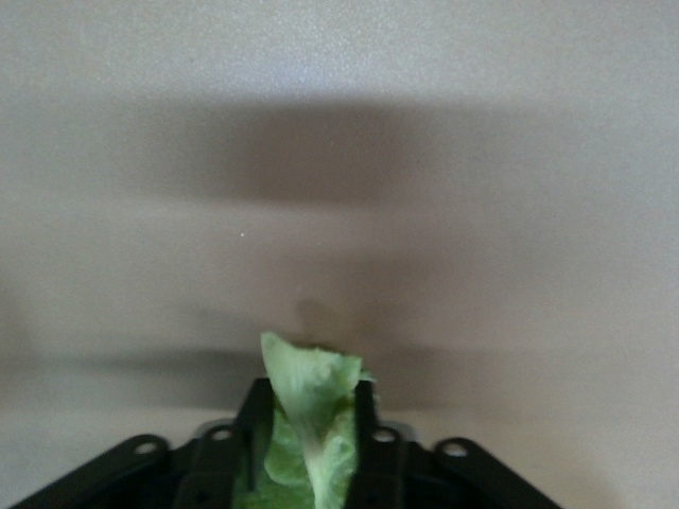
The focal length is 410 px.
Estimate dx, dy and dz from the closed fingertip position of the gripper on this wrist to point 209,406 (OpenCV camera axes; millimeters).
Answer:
(-44, 2, 5)

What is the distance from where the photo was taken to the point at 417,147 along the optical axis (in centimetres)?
13.3

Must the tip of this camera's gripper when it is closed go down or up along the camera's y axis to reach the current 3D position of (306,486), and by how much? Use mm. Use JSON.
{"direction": "down", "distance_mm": 29}

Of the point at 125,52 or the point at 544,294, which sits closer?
the point at 125,52

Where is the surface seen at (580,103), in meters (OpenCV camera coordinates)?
(0.076, -0.049, 0.129)

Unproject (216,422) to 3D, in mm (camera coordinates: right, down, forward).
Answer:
(-52, 69, 170)

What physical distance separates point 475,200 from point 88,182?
131mm

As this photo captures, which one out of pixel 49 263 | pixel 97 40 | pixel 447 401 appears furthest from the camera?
pixel 447 401

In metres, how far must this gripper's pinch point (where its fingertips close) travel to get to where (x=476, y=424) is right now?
0.070

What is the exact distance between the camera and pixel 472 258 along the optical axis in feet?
0.482

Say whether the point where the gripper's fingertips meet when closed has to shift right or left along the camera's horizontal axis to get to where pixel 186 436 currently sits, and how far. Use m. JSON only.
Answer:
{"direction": "left", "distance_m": 0.056}

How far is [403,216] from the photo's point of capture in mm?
142

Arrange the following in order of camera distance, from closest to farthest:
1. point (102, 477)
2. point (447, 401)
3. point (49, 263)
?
point (102, 477) < point (49, 263) < point (447, 401)

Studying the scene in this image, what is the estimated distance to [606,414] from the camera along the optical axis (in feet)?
0.565

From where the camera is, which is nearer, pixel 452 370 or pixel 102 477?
pixel 102 477

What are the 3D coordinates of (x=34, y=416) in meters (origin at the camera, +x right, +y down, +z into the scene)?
(-0.128, 0.067, 0.169)

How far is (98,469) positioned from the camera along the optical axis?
4.03 inches

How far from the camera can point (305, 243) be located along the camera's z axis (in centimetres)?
14.4

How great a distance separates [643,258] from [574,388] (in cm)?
5.9

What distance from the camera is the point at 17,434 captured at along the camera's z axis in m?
0.172

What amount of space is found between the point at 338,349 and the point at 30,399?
128mm

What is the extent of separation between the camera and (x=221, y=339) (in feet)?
0.517

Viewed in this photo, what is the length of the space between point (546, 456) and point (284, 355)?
0.128 m

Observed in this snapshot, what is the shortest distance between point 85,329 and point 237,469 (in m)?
0.091

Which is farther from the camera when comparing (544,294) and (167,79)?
(544,294)

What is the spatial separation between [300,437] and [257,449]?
0.051 ft

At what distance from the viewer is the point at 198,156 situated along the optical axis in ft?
0.438
